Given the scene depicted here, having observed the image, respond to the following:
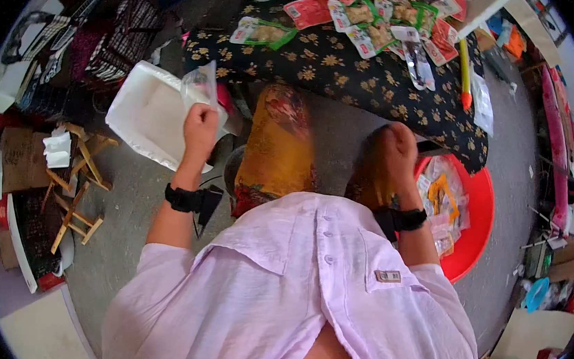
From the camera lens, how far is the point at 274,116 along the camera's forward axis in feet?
1.288

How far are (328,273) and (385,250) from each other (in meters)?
0.091

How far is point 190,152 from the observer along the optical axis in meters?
0.304

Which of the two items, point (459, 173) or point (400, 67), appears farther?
point (459, 173)

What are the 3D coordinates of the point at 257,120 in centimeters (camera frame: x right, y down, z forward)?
(-5.9, -11.7, 40.5)

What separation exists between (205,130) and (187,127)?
3.3 cm

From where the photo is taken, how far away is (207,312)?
14.2 cm

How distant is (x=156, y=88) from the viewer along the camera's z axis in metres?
0.522

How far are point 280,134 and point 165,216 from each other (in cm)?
26.3

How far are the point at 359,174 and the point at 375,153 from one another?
6.3 cm

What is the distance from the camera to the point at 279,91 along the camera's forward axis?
39.2 centimetres

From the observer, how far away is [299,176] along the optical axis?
0.425 meters

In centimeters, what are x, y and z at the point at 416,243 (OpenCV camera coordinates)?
(23.4, 11.3, 31.3)

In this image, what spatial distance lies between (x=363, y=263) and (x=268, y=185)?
0.245 m

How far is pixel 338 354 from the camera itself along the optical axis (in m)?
0.125

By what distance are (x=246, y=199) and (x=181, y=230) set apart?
14.6 cm

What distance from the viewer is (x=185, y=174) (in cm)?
30.4

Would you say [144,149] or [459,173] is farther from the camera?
[459,173]

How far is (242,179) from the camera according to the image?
1.385 feet

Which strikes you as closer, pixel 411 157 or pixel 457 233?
pixel 411 157

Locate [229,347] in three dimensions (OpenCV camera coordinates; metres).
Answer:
(-0.044, 0.126, 0.116)

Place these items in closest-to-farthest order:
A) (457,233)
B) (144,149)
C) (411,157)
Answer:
(411,157) → (144,149) → (457,233)

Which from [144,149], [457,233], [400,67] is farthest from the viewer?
[457,233]
